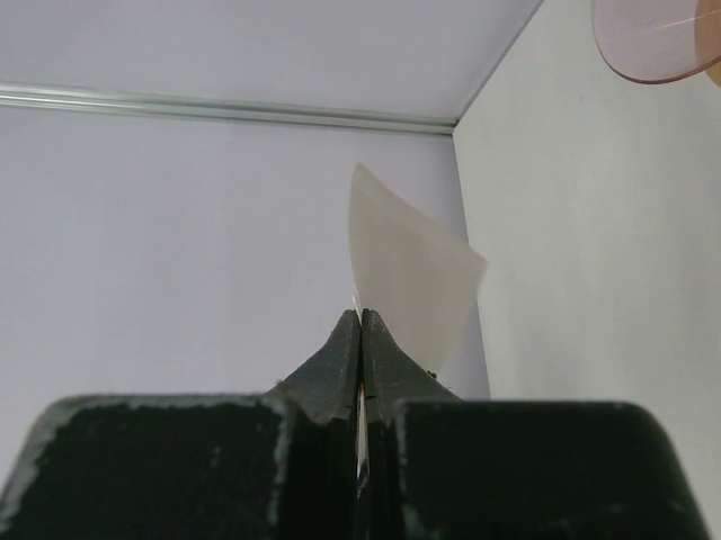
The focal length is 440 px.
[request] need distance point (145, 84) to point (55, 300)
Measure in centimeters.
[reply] 39.9cm
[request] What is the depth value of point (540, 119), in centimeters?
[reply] 61.7cm
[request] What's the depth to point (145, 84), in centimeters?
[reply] 76.8cm
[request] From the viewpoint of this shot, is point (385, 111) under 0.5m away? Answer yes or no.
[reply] no
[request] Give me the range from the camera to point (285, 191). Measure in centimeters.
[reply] 83.1cm
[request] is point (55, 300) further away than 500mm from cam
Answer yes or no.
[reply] yes
